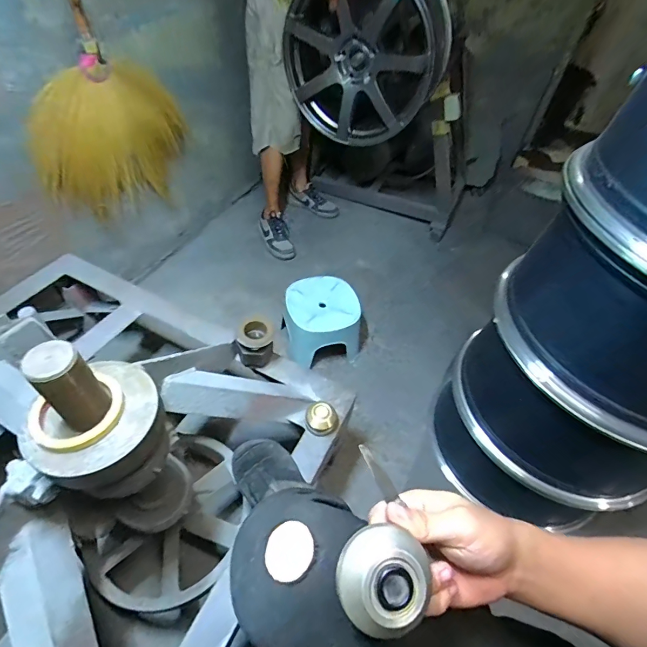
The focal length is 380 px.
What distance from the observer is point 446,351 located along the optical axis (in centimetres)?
123.1

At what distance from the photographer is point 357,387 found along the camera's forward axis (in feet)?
3.894

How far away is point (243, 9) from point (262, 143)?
37.3cm

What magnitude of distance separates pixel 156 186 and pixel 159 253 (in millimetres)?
247

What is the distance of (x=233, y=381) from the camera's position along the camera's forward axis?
746mm

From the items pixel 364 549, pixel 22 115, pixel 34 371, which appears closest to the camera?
pixel 364 549

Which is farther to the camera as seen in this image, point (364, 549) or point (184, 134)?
point (184, 134)

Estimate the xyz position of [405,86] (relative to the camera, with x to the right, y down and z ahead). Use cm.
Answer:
(24.0, -69.1, 111.0)

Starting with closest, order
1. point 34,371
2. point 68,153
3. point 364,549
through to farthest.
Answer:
point 364,549, point 34,371, point 68,153

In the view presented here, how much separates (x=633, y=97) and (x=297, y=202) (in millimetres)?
1229

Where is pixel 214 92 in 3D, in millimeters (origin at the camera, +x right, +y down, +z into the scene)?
(-381, -810, 1334)

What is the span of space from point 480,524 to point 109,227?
3.950 ft

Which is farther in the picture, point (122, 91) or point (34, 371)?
point (122, 91)

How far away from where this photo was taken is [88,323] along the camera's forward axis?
1.100 m

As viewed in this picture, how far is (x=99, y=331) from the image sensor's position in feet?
2.894

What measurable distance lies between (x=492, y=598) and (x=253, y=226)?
137.3 centimetres

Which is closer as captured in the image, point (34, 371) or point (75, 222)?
point (34, 371)

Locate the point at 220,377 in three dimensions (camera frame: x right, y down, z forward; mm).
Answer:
(-200, 105, 740)

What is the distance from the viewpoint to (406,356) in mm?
1238

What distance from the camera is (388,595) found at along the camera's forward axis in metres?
0.240

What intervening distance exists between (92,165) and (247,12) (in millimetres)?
646

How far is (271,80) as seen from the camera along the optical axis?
45.93 inches

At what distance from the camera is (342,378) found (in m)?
1.189
